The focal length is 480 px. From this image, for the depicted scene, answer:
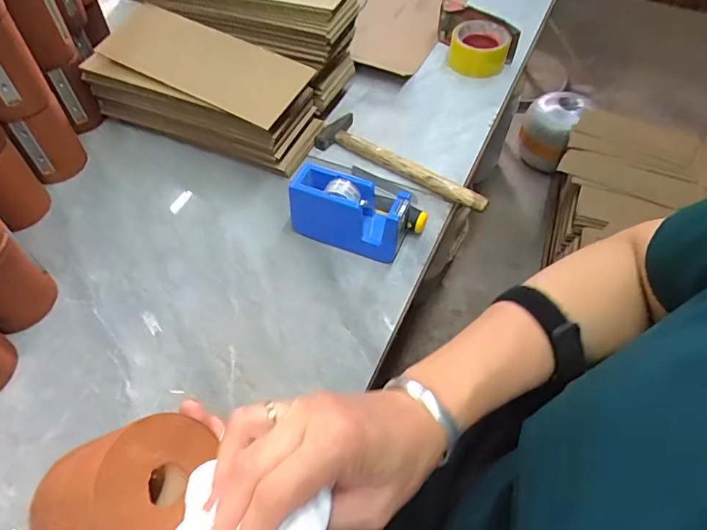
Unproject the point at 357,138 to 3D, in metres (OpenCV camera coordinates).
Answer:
(0.004, -0.172, 0.651)

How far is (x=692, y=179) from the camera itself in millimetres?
1208

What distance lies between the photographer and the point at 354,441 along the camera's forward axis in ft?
0.809

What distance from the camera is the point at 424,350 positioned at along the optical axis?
1229 mm

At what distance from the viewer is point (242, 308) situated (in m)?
0.517

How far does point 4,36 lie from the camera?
1.595 feet

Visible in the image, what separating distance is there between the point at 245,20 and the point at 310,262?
0.340 m

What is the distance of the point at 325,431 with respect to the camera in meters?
0.247

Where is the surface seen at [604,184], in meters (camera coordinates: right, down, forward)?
(0.620, -0.199, 1.210)

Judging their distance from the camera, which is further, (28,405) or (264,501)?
(28,405)

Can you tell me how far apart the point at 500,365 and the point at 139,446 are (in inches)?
8.71

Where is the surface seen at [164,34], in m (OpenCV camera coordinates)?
(-0.251, -0.306, 0.626)

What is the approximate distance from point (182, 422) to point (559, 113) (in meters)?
1.494

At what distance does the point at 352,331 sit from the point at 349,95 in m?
0.388

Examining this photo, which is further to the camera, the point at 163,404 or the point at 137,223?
the point at 137,223

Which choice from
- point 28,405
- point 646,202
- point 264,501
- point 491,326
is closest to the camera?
point 264,501

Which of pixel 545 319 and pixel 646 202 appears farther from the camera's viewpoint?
pixel 646 202

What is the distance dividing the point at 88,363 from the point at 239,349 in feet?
0.498

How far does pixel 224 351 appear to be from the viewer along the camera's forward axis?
0.484m

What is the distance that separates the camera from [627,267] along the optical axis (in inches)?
13.50

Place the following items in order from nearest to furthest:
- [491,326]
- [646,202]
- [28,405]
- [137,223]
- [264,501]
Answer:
[264,501] < [491,326] < [28,405] < [137,223] < [646,202]

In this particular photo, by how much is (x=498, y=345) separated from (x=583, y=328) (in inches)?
2.67

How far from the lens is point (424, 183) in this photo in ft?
2.003
